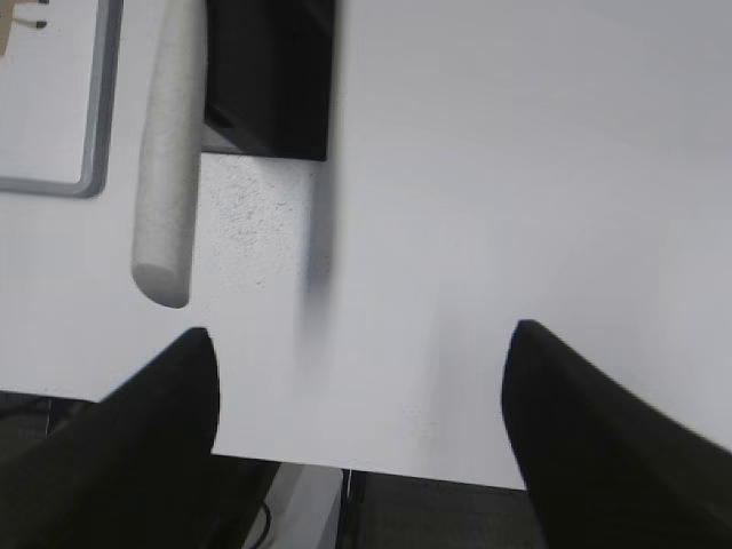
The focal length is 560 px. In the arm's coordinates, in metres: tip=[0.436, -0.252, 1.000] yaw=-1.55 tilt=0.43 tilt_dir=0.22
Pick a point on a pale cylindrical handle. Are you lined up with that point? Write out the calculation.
Pale cylindrical handle: pixel (174, 126)
Going straight down, the gripper lands at: (387, 294)
Offset right in the picture ≈ -0.071 m
Offset up in the picture ≈ 0.069 m
Picture right, in the arm's axes = (cos(yaw), sin(yaw)) = (cos(-1.55), sin(-1.55)) = (0.021, -1.000)
Picture up, in the arm's axes = (-sin(yaw), cos(yaw)) = (1.000, 0.021)
Move = offset right × picture right + offset up × picture up = -0.071 × (0.021, -1.000) + 0.069 × (1.000, 0.021) = (0.068, 0.072) m
Goal = tip + move = (0.436, -0.252) + (0.068, 0.072) = (0.504, -0.180) m
Distance to move = √(0.068² + 0.072²) = 0.099 m
Lined up (within 0.02 m)? 0.099 ≥ 0.02, so no
